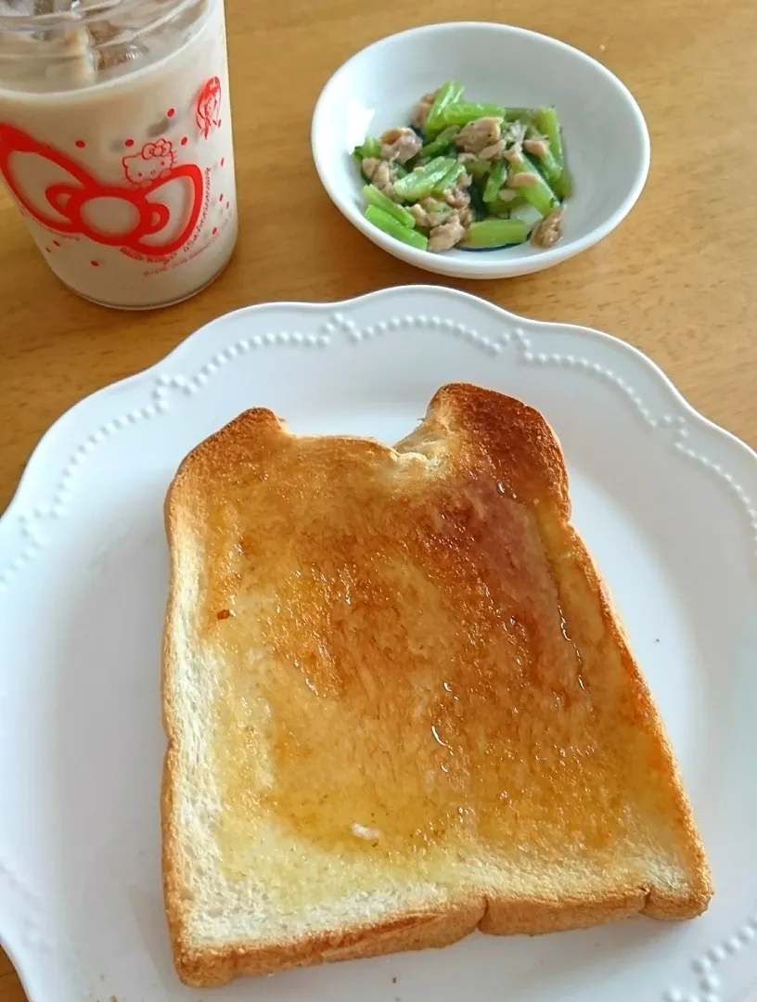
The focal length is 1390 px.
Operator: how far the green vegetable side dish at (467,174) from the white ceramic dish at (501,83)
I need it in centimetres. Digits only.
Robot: 4.3
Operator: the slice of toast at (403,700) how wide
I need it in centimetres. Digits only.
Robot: 11.3
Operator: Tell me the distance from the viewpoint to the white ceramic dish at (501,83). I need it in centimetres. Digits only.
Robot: 42.6
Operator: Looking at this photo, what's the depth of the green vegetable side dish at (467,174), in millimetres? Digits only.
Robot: 403
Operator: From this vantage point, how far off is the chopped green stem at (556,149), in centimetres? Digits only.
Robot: 41.0
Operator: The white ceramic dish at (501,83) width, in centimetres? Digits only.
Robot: 9.9
